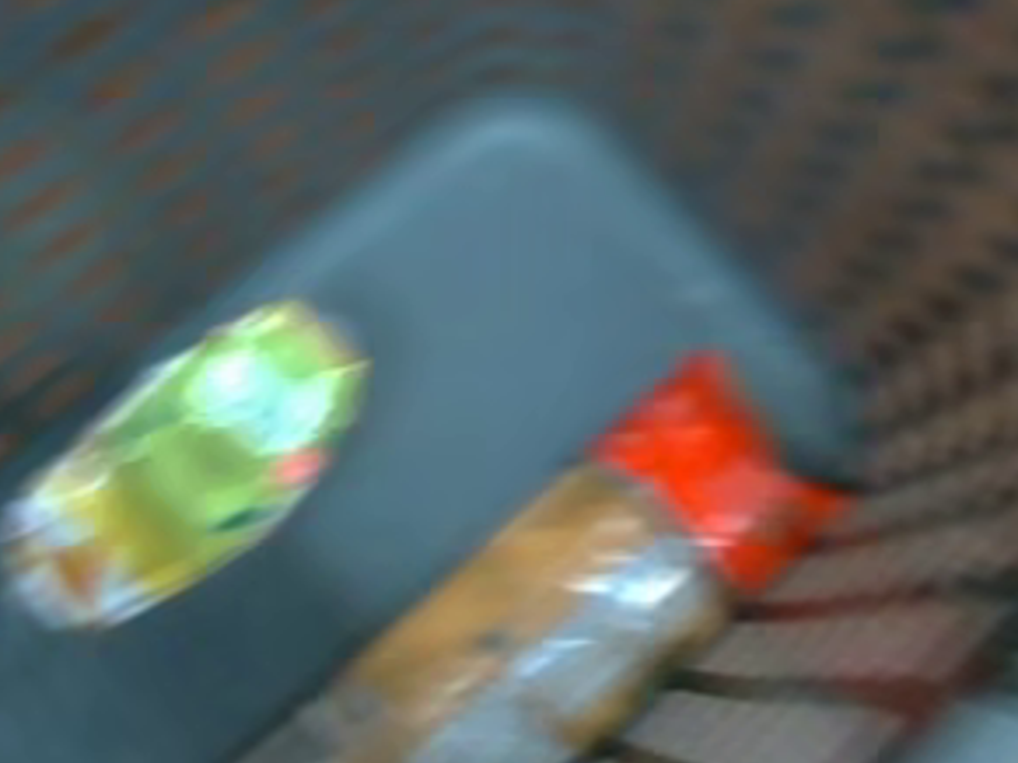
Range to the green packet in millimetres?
I'd say 395 millimeters.
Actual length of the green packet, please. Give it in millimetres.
It comes to about 139 millimeters.
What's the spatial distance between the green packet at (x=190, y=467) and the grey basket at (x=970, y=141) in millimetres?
Approximately 279 millimeters.
